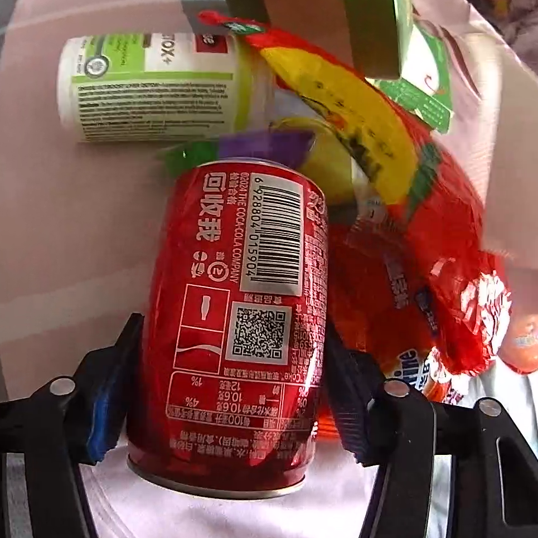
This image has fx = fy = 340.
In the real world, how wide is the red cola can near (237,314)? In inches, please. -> 1.9 in
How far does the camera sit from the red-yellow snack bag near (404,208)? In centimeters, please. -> 10.3 cm
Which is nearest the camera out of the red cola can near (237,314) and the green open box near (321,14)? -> the red cola can
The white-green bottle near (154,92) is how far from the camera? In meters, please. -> 0.122 m
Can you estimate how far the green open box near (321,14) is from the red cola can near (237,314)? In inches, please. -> 5.9 in
